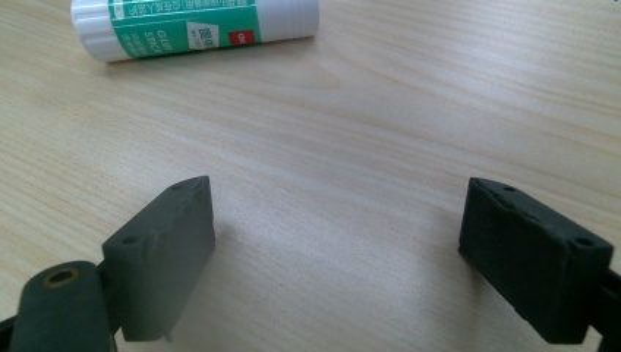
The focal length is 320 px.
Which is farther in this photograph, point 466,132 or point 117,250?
point 466,132

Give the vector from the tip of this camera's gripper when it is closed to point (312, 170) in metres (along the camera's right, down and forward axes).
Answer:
(-0.008, -0.008, 0.003)

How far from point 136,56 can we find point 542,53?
7.14 inches

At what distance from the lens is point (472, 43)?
0.485ft

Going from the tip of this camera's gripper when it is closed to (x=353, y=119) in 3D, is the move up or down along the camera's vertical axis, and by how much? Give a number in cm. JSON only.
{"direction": "up", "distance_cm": 2.9}

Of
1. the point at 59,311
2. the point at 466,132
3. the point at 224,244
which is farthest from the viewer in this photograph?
the point at 466,132

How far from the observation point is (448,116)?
127 mm

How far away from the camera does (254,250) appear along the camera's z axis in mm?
102

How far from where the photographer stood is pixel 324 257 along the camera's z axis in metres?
0.101

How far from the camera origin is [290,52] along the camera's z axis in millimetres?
145

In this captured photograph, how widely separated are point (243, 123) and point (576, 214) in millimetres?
123

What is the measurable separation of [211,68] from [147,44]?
0.026 m

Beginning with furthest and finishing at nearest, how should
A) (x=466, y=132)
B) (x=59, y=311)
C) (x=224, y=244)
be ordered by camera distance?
(x=466, y=132) > (x=224, y=244) > (x=59, y=311)

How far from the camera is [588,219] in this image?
107 mm

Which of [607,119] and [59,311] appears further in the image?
[607,119]

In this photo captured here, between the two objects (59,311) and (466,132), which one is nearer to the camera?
(59,311)

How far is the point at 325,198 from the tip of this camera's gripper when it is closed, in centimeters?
0.4

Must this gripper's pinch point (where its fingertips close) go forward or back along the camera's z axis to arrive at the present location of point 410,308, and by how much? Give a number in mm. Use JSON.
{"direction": "back", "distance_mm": 19}

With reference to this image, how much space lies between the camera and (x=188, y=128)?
0.409ft

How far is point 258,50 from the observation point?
0.145 meters

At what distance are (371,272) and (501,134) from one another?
76 millimetres

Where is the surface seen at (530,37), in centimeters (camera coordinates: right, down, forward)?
(10.5, -6.5, 15.0)

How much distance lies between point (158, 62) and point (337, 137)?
0.290 ft

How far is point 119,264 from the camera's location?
5.5cm

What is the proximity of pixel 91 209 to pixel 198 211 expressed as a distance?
0.056 m

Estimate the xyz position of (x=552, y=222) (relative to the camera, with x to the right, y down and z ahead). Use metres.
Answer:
(0.050, 0.010, 0.065)

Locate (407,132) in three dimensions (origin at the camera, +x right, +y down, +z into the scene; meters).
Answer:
(0.038, -0.017, 0.124)
